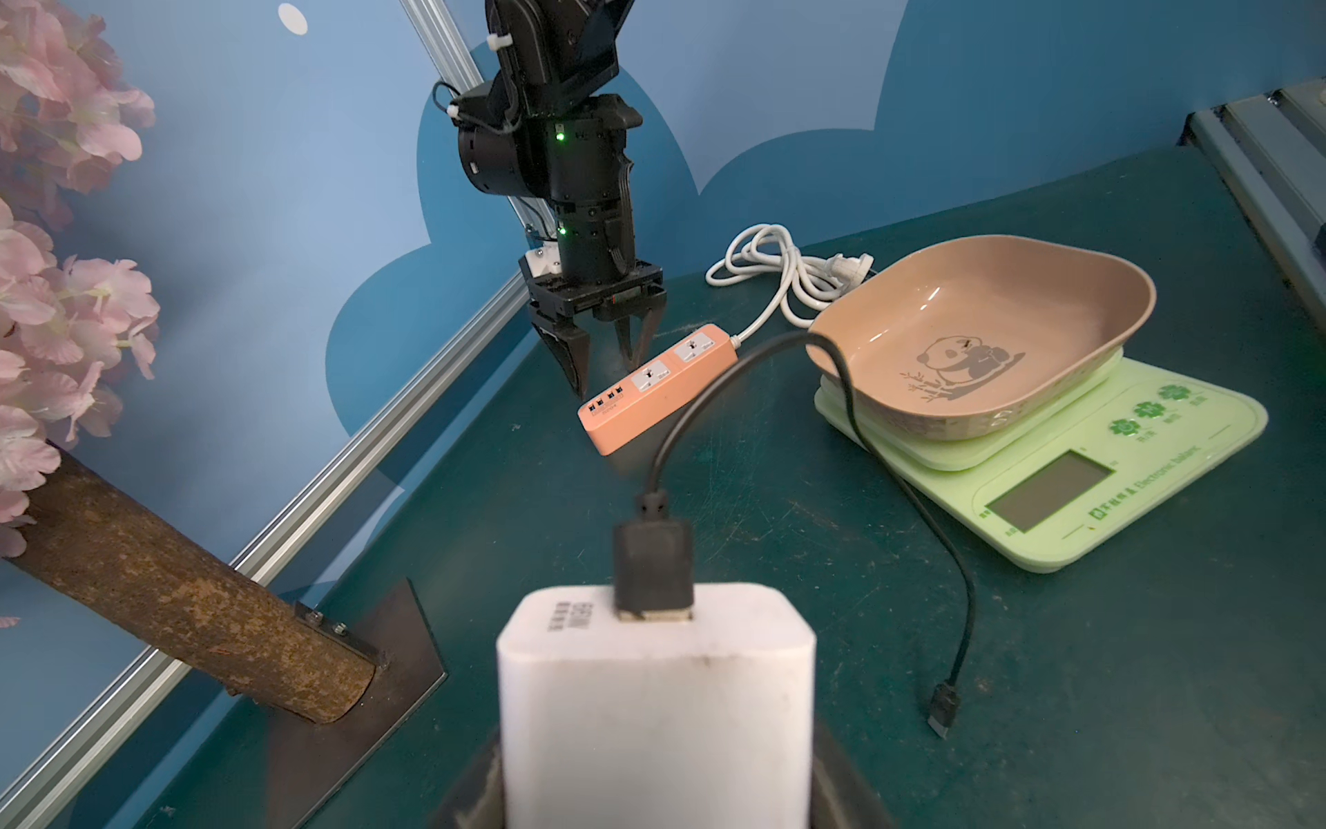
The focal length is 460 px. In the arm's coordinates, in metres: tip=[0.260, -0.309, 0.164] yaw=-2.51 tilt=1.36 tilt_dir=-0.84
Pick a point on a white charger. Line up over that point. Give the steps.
White charger: pixel (657, 711)
Where the gripper would land: (654, 713)
Error right in the image ≈ 0.015 m
Error up in the image ≈ -0.013 m
Image right, in the arm's axes = (cos(yaw), sin(yaw)) = (cos(-2.51), sin(-2.51)) = (-0.807, -0.590)
Image up, in the arm's axes = (-sin(yaw), cos(yaw)) = (0.590, -0.807)
Move = error right × image right + error up × image up = 0.015 × (-0.807, -0.590) + (-0.013) × (0.590, -0.807) = (-0.020, 0.002) m
New position = tip + move = (0.260, -0.309) + (-0.020, 0.002) = (0.240, -0.307) m
Distance to move = √((-0.020)² + 0.002²) = 0.02010 m
Lined up already (within 0.02 m)? 0.02010 ≥ 0.02, so no
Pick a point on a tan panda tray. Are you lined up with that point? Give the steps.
Tan panda tray: pixel (983, 338)
Where the gripper would land: (654, 713)
Error right in the image ≈ 0.170 m
Error up in the image ≈ 0.217 m
Image right, in the arm's axes = (cos(yaw), sin(yaw)) = (cos(-2.51), sin(-2.51)) = (-0.807, -0.590)
Image up, in the arm's axes = (-sin(yaw), cos(yaw)) = (0.590, -0.807)
Move = error right × image right + error up × image up = 0.170 × (-0.807, -0.590) + 0.217 × (0.590, -0.807) = (-0.009, -0.275) m
New position = tip + move = (0.260, -0.309) + (-0.009, -0.275) = (0.251, -0.584) m
Distance to move = √((-0.009)² + (-0.275)²) = 0.275 m
Lined up (within 0.02 m)? 0.275 ≥ 0.02, so no
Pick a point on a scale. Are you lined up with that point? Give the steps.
Scale: pixel (1076, 488)
Where the gripper would land: (654, 713)
Error right in the image ≈ 0.162 m
Error up in the image ≈ 0.118 m
Image right, in the arm's axes = (cos(yaw), sin(yaw)) = (cos(-2.51), sin(-2.51)) = (-0.807, -0.590)
Image up, in the arm's axes = (-sin(yaw), cos(yaw)) = (0.590, -0.807)
Move = error right × image right + error up × image up = 0.162 × (-0.807, -0.590) + 0.118 × (0.590, -0.807) = (-0.061, -0.191) m
New position = tip + move = (0.260, -0.309) + (-0.061, -0.191) = (0.199, -0.500) m
Distance to move = √((-0.061)² + (-0.191)²) = 0.201 m
Lined up (within 0.02 m)? 0.201 ≥ 0.02, so no
